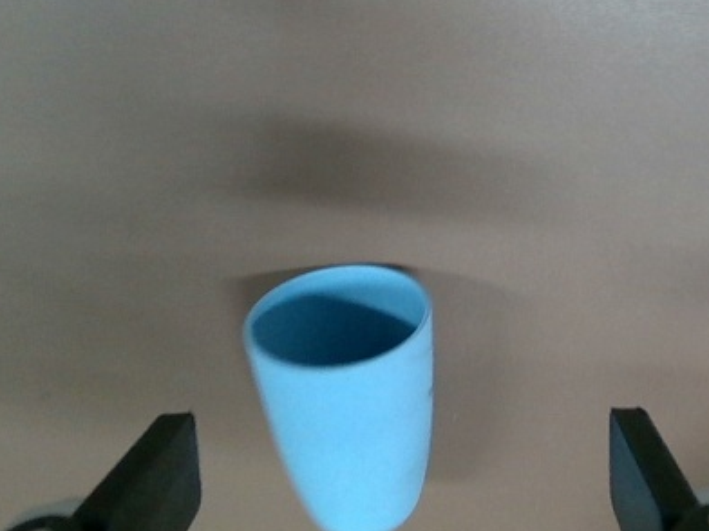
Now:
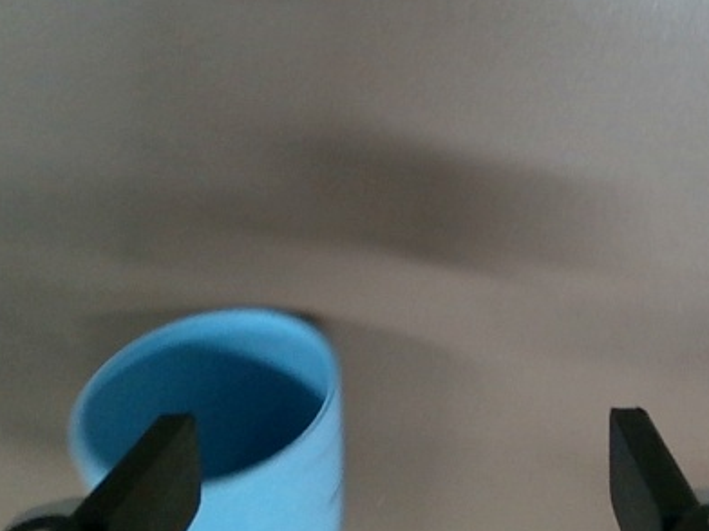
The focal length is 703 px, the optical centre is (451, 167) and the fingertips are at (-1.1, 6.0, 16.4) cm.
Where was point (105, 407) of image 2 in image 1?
[265, 331]
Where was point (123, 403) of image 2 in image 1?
[276, 330]
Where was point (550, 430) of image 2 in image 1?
[585, 352]
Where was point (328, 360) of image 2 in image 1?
[420, 297]
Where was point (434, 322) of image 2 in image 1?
[492, 268]
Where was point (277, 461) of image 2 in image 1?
[387, 355]
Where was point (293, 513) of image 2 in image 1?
[401, 396]
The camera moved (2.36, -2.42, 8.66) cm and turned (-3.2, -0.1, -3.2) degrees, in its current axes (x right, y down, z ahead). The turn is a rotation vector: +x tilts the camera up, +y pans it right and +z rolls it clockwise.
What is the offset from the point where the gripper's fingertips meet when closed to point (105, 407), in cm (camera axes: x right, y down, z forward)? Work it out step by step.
Match in image 1: (265, 331)
Lens distortion: small
Corrected for the turn = (265, 331) rotated by (3.2, 0.1, 3.2) degrees = (261, 280)
Disparity in x = 261 - 105 = 156 px
Pixels from centre = 261 - 451 = -190 px
Depth = (focal length × move right - pixels from centre × move ahead) / disparity = (703 × 2.36 - (-190) × 8.66) / 156 = (1659.08 - (-1645.4)) / 156 = 3304.48 / 156 = 21.2 cm
Right of the camera = (x - centre x) × depth / focal length = (105 - 451) × 21.2 / 703 = -10.4 cm
Down from the camera = (y - centre y) × depth / focal length = (407 - 167) × 21.2 / 703 = 7.2 cm
From the fingertips = (right, down, depth) - fingertips = (-10.4, 7.2, 21.2) - (-1.1, 6.0, 16.4) = (-9.3, 1.2, 4.8) cm
Is that point where the fingertips would close? no
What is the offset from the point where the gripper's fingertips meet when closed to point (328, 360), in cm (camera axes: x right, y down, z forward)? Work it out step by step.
Match in image 1: (420, 297)
Lens distortion: small
Corrected for the turn = (420, 297) rotated by (3.2, 0.1, 3.2) degrees = (415, 255)
Disparity in y = 255 - 360 = -105 px
Pixels from centre = 255 - 167 = 88 px
Depth = (focal length × move down - pixels from centre × move ahead) / disparity = (703 × (-2.42) - 88 × 8.66) / (-105) = (-1701.26 - 762.08) / (-105) = -2463.34 / (-105) = 23.5 cm
Right of the camera = (x - centre x) × depth / focal length = (328 - 451) × 23.5 / 703 = -4.1 cm
Down from the camera = (y - centre y) × depth / focal length = (360 - 167) × 23.5 / 703 = 6.5 cm
From the fingertips = (right, down, depth) - fingertips = (-4.1, 6.5, 23.5) - (-1.1, 6.0, 16.4) = (-3.0, 0.5, 7.1) cm
Is that point where the fingertips would close? no
